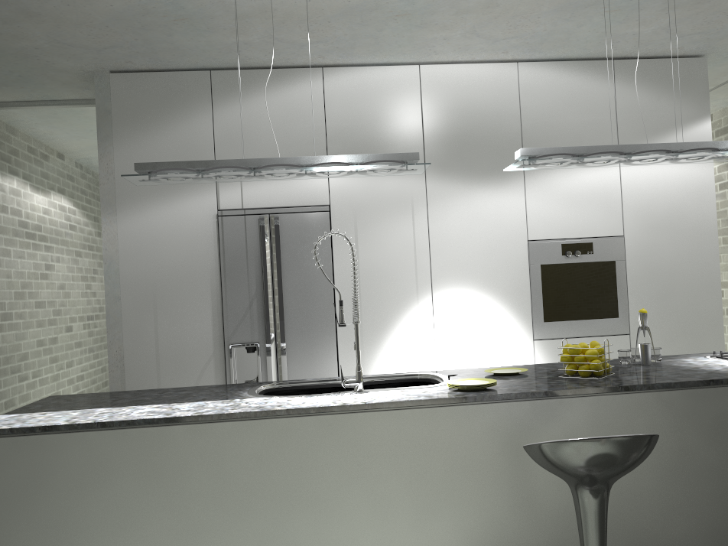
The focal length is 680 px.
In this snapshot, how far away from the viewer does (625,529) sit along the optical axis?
9.19 feet

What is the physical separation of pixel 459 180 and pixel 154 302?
7.35ft

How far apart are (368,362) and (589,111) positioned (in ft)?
7.76

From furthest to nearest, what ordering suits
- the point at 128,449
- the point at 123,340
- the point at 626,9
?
the point at 123,340 → the point at 626,9 → the point at 128,449

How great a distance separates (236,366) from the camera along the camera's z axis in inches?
183

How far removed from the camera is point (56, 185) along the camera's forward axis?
5.16 m

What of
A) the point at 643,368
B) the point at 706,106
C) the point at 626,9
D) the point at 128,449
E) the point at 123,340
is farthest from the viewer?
the point at 706,106

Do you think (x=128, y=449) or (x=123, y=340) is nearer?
(x=128, y=449)

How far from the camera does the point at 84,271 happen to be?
16.9 ft

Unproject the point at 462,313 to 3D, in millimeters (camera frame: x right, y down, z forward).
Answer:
(683, 279, 4700)

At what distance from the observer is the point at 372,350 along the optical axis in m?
4.65

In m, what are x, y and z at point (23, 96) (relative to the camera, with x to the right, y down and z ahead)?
(-2.52, -1.30, 5.06)

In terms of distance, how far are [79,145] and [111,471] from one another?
10.8 ft

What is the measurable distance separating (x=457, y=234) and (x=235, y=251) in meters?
1.52

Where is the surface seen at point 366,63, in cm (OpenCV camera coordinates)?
(2, -145, 470)

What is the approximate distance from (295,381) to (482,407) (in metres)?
1.13

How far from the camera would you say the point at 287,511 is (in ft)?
8.87

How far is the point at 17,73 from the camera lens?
4543mm

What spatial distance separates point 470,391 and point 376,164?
1282mm

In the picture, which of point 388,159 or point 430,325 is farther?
point 430,325

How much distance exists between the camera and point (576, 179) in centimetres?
479

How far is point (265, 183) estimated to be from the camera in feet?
15.2
